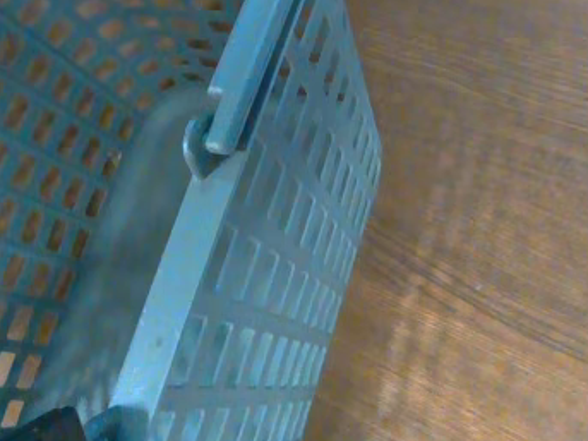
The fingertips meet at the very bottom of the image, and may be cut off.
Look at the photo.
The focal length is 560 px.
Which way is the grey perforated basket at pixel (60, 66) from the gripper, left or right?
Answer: left
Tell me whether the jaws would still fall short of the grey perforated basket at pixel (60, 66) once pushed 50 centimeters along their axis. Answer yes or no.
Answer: no
